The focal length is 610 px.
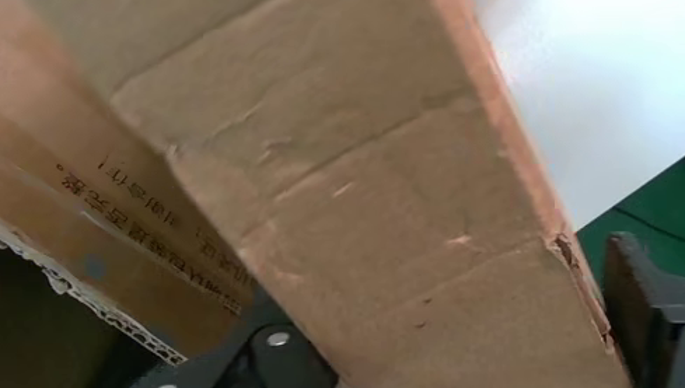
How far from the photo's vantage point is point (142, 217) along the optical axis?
0.20m

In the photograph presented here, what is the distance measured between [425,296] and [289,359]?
0.03 metres

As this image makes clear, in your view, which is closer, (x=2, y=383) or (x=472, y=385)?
(x=472, y=385)

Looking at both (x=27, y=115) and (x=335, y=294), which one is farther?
(x=27, y=115)

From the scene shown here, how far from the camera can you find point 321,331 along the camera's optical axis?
121 mm

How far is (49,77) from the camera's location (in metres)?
0.21

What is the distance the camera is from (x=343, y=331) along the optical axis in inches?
4.78

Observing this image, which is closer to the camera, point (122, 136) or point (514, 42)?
point (122, 136)

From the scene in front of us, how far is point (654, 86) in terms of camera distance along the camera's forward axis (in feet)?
1.17

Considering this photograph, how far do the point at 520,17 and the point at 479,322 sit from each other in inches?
10.42

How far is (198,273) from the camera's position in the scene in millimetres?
206

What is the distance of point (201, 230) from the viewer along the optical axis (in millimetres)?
220

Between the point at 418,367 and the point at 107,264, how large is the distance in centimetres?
10.0

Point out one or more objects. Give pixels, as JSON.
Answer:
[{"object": "small cardboard box", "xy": [399, 217]}]

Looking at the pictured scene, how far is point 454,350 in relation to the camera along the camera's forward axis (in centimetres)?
12.3

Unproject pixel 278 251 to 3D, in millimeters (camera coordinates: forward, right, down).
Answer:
(114, -11, 11)

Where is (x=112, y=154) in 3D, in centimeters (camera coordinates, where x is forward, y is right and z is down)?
(21.0, -7.3, -1.2)

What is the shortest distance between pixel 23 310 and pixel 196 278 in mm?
312
